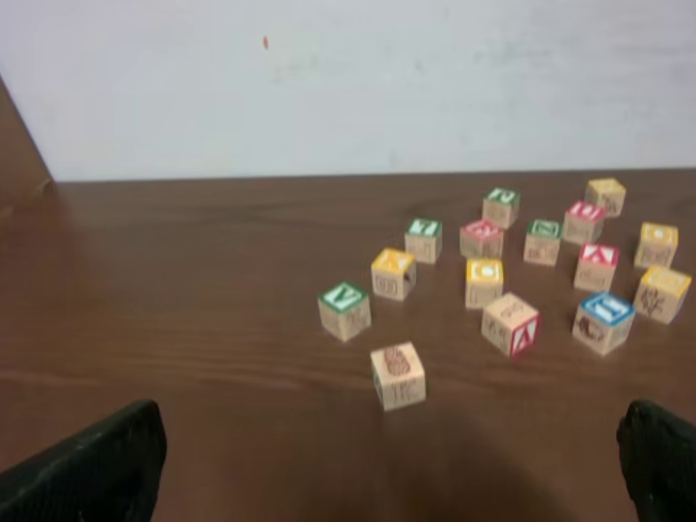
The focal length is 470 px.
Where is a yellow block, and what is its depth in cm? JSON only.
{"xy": [672, 282], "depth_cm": 36.5}
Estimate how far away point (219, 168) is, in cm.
64.2
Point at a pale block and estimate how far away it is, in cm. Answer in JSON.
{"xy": [395, 263], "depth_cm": 40.7}
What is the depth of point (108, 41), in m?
0.553
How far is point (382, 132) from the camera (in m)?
0.595
